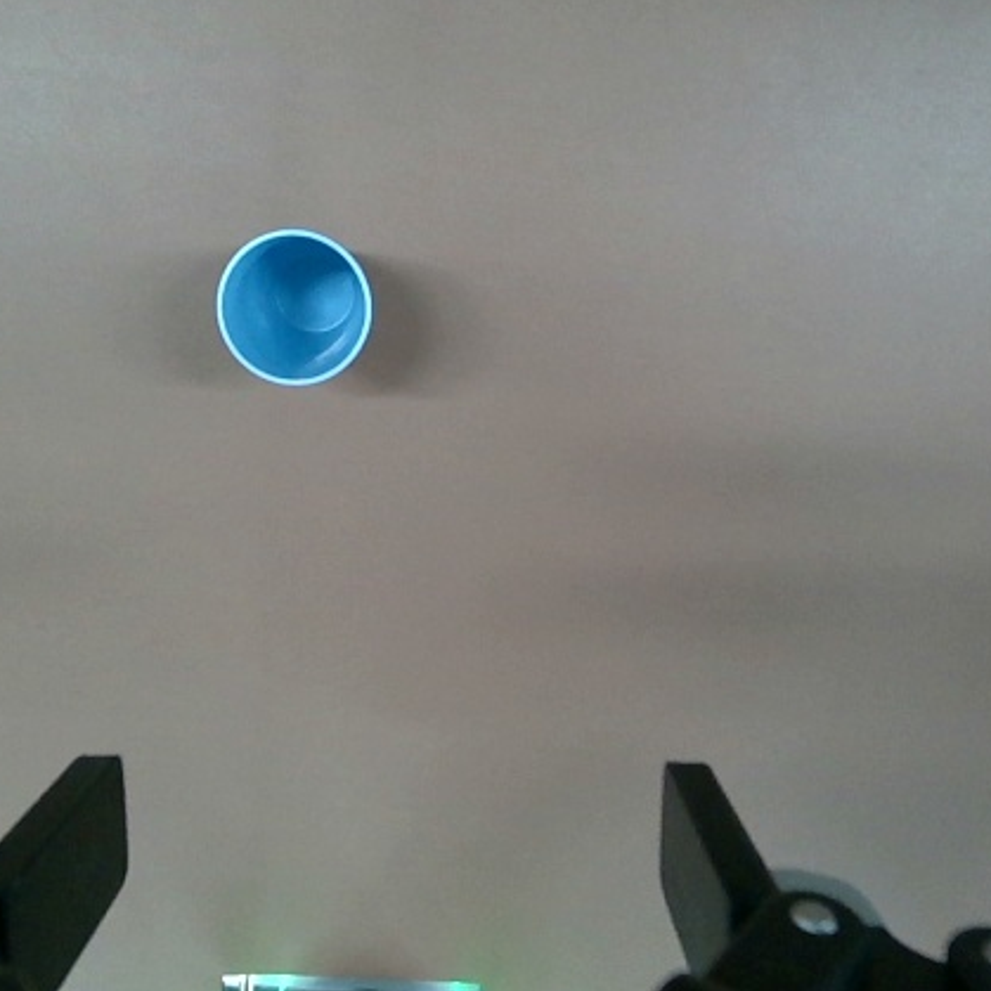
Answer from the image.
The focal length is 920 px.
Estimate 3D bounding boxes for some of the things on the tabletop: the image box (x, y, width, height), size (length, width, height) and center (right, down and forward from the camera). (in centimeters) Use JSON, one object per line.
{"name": "blue cup", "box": [218, 229, 156, 157], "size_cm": [7.7, 7.7, 8.1], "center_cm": [-11.0, -11.0, 51.8]}

